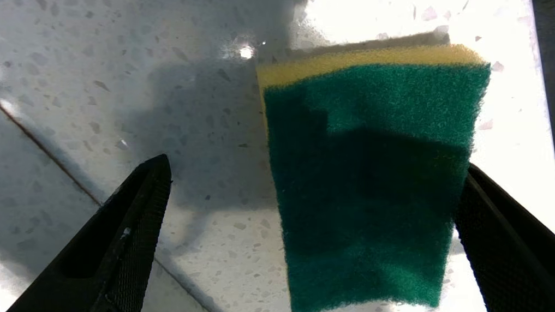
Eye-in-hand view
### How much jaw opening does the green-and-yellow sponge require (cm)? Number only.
5.7

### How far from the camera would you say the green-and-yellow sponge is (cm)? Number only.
11.2

